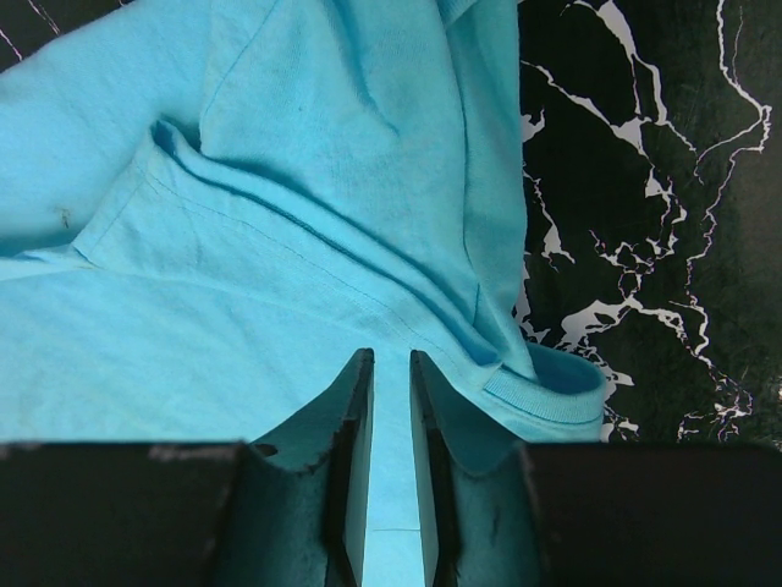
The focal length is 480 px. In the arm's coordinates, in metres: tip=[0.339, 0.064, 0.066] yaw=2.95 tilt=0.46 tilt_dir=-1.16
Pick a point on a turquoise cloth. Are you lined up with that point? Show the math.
Turquoise cloth: at (257, 190)
Going straight down, the gripper lands at: (419, 302)
Error right in the image ≈ -0.063 m
Error up in the image ≈ 0.039 m
Image right, in the arm's axes = (cos(yaw), sin(yaw)) = (cos(2.95), sin(2.95)) = (-0.982, 0.190)
Image up, in the arm's axes = (-sin(yaw), cos(yaw)) = (-0.190, -0.982)
Move = error right × image right + error up × image up = -0.063 × (-0.982, 0.190) + 0.039 × (-0.190, -0.982) = (0.054, -0.050) m
Target = tip + move = (0.339, 0.064) + (0.054, -0.050) = (0.393, 0.014) m
Distance to move = √(0.054² + (-0.050)²) = 0.074 m
Lined up (within 0.02 m)? 0.074 ≥ 0.02, so no
